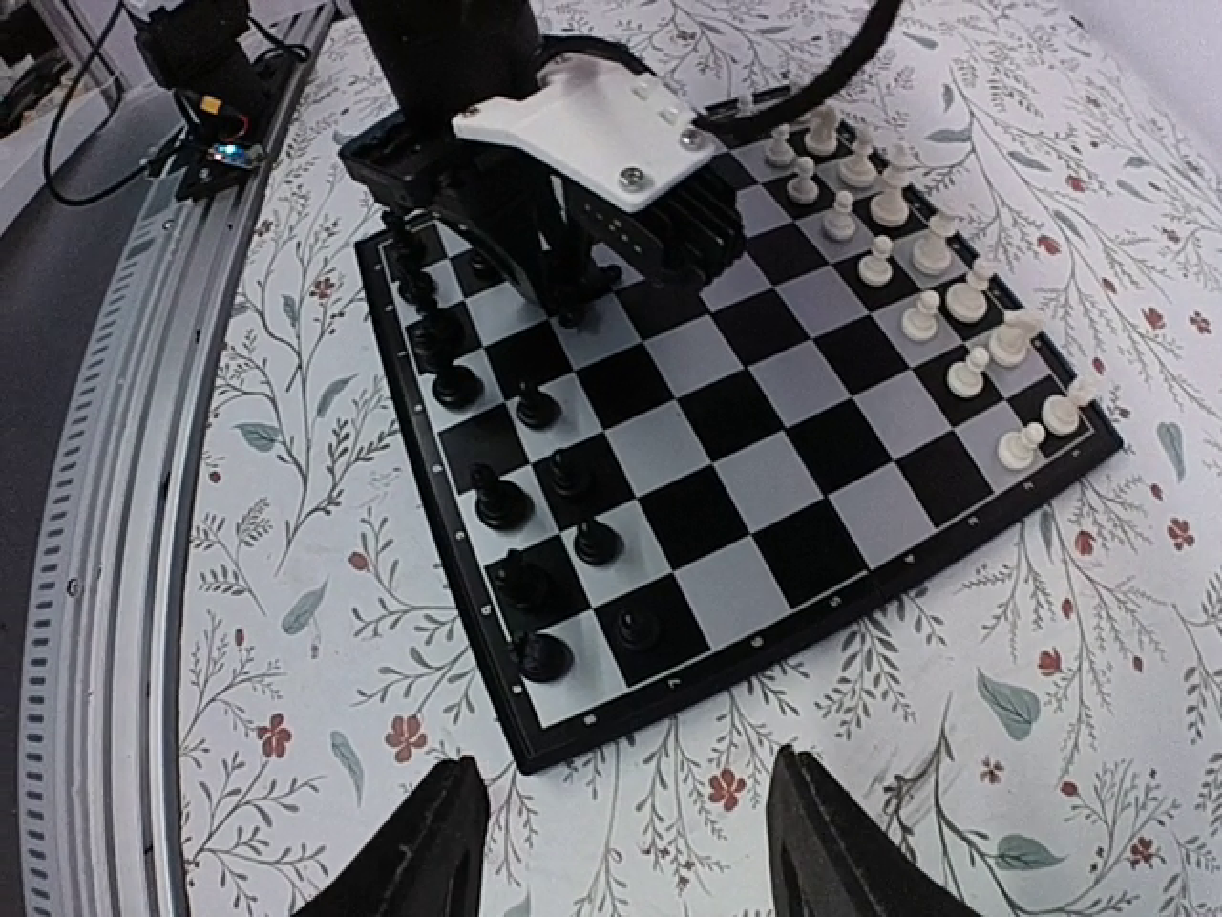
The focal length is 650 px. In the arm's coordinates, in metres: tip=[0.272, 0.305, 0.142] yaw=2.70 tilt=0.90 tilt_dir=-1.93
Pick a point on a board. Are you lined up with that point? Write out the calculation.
Board: at (783, 453)
Spot straight below the gripper: (660, 765)
Offset right in the image ≈ 0.053 m
Offset up in the image ≈ 0.112 m
Image right, in the arm's axes = (cos(yaw), sin(yaw)) = (cos(2.70), sin(2.70)) = (-0.904, 0.427)
Image up, in the arm's axes = (-sin(yaw), cos(yaw)) = (-0.427, -0.904)
Move = offset right × image right + offset up × image up = 0.053 × (-0.904, 0.427) + 0.112 × (-0.427, -0.904) = (-0.096, -0.079) m
Target = tip + move = (0.272, 0.305) + (-0.096, -0.079) = (0.176, 0.226) m
Distance to move = √((-0.096)² + (-0.079)²) = 0.124 m
Lined up (within 0.02 m)? 0.124 ≥ 0.02, so no
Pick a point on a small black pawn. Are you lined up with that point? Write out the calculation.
Small black pawn: at (541, 654)
Spot straight below the gripper: (660, 765)
Offset right in the image ≈ -0.037 m
Offset up in the image ≈ 0.038 m
Image right, in the arm's axes = (cos(yaw), sin(yaw)) = (cos(2.70), sin(2.70)) = (-0.904, 0.427)
Image up, in the arm's axes = (-sin(yaw), cos(yaw)) = (-0.427, -0.904)
Move = offset right × image right + offset up × image up = -0.037 × (-0.904, 0.427) + 0.038 × (-0.427, -0.904) = (0.017, -0.050) m
Target = tip + move = (0.272, 0.305) + (0.017, -0.050) = (0.289, 0.255) m
Distance to move = √(0.017² + (-0.050)²) = 0.053 m
Lined up (within 0.02 m)? 0.053 ≥ 0.02, so no
